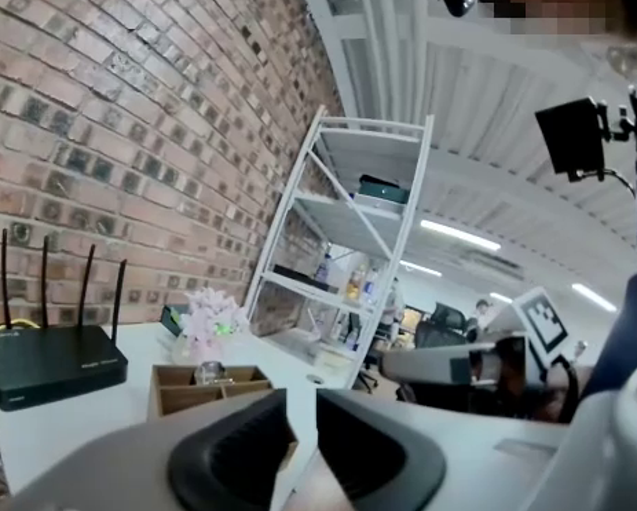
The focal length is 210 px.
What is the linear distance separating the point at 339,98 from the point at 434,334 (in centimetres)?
178.2

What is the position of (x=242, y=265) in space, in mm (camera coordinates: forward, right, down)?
(896, -340, 38)

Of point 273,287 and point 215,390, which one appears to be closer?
point 215,390

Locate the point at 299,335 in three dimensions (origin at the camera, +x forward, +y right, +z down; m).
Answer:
(1.486, -0.139, 0.603)

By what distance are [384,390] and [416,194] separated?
254.2 centimetres

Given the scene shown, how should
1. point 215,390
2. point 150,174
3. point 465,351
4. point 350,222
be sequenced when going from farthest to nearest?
point 350,222 > point 150,174 > point 215,390 > point 465,351

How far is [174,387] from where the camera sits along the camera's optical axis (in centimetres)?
19.3

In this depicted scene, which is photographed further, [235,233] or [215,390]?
[235,233]

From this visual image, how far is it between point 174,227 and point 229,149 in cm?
33.6

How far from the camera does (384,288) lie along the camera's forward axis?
2.555 feet

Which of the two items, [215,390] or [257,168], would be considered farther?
[257,168]

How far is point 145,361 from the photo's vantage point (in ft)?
1.089

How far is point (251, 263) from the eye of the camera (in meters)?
0.953

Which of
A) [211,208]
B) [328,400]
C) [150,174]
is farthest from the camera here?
[211,208]

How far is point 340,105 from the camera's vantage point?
138.0 centimetres

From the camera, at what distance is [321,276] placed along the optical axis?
1.189 meters

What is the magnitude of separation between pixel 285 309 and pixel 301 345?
0.292 m

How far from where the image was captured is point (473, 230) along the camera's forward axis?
3228 millimetres

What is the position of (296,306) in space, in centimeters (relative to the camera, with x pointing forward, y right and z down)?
(163.2, -17.4, 41.1)

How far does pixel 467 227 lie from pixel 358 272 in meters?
3.221

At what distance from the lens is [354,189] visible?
64.55 inches

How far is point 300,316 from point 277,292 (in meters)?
0.601

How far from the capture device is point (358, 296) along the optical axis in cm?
112.9
